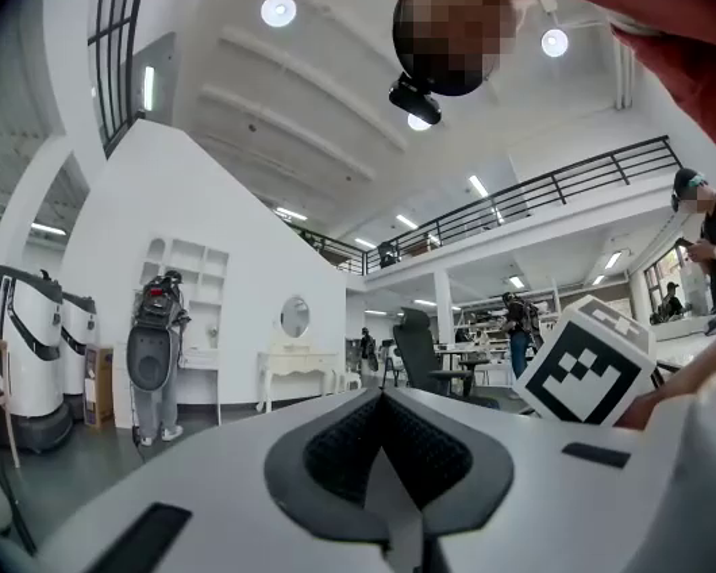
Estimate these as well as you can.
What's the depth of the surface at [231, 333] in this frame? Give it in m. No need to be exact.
About 2.2 m.
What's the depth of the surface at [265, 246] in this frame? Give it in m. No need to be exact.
About 2.7 m.
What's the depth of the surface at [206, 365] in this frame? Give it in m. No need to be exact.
About 1.6 m.
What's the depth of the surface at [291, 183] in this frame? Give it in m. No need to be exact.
About 5.9 m.
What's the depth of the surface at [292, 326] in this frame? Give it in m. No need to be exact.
About 2.7 m.
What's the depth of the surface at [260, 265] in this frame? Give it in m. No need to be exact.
About 2.6 m.
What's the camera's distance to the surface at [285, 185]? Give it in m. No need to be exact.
Somewhere near 6.0 m.
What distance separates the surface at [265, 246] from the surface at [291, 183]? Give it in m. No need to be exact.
Estimated: 4.3 m.
